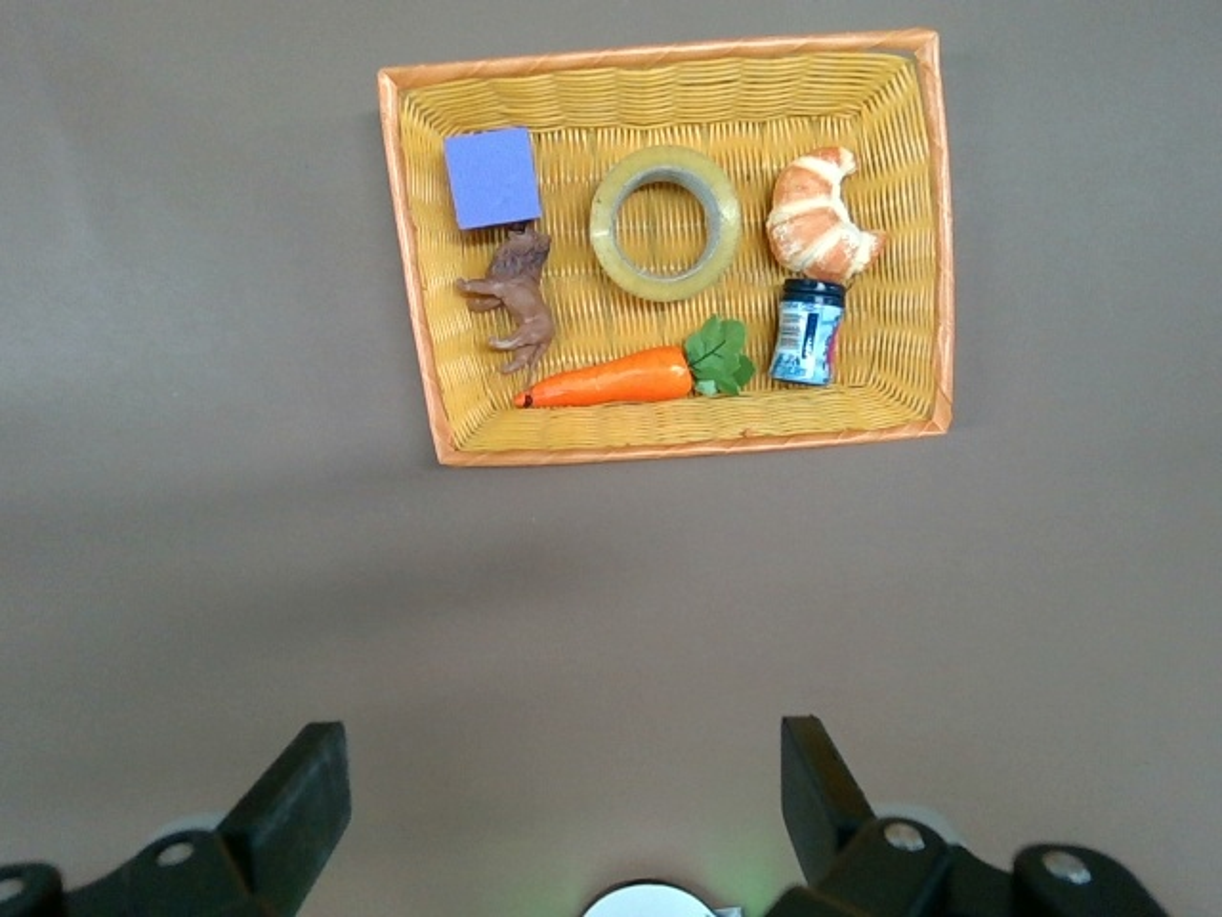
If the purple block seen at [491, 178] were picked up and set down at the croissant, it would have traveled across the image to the right.
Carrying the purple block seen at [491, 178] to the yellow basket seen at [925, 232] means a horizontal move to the right in the frame.
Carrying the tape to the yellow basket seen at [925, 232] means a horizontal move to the right in the frame.
